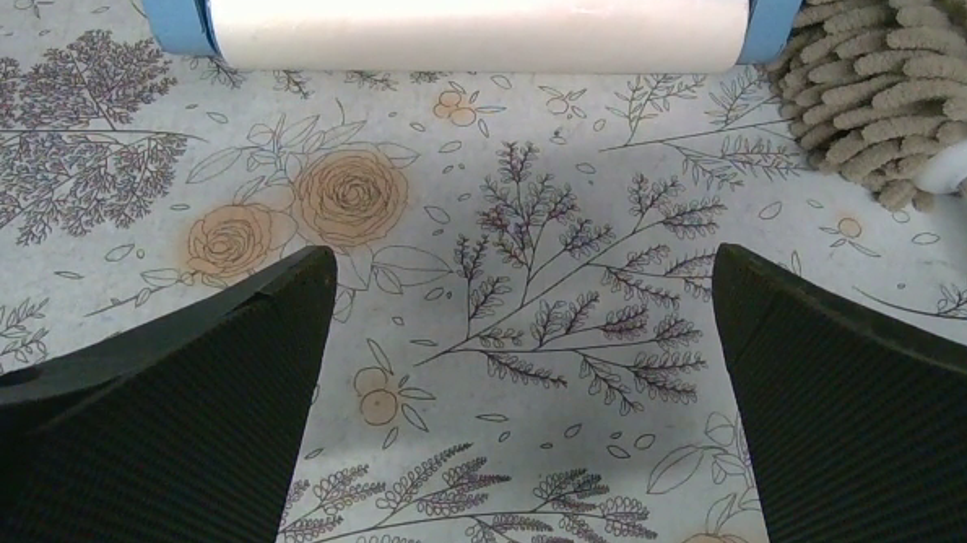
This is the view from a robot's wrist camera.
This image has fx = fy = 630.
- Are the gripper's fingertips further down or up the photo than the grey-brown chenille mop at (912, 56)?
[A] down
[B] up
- [A] down
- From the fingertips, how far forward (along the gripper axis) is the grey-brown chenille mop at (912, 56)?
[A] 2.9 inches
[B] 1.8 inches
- [A] 2.9 inches
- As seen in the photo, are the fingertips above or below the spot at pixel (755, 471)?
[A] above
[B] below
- [A] above
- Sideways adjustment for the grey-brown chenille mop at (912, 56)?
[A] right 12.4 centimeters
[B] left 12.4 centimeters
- [A] right 12.4 centimeters
